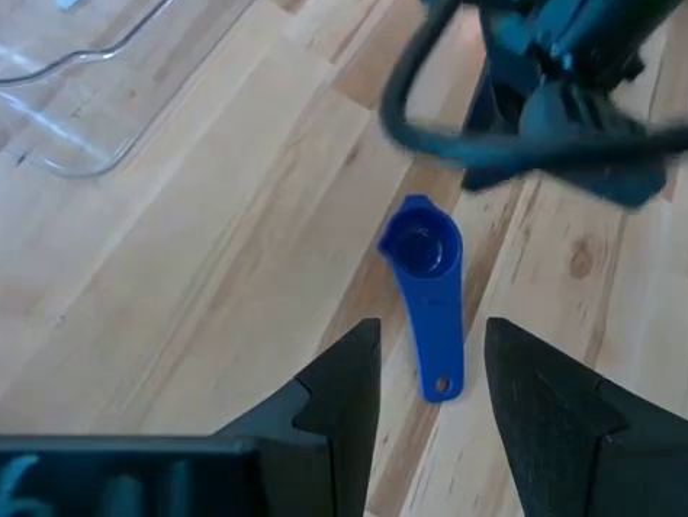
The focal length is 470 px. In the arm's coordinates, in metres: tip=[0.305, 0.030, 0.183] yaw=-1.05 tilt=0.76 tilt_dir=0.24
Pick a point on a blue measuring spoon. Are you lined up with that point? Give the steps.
Blue measuring spoon: pixel (426, 278)
Where the gripper would land if it went straight down: (332, 406)
Offset right in the image ≈ 0.054 m
Offset up in the image ≈ 0.080 m
Image right, in the arm's axes = (cos(yaw), sin(yaw)) = (cos(-1.05), sin(-1.05)) = (0.498, -0.867)
Image up, in the arm's axes = (-sin(yaw), cos(yaw)) = (0.867, 0.498)
Move = offset right × image right + offset up × image up = 0.054 × (0.498, -0.867) + 0.080 × (0.867, 0.498) = (0.096, -0.007) m
New position = tip + move = (0.305, 0.030) + (0.096, -0.007) = (0.401, 0.023) m
Length of the move = √(0.096² + (-0.007)²) = 0.096 m
Lined up (within 0.02 m)? 0.096 ≥ 0.02, so no
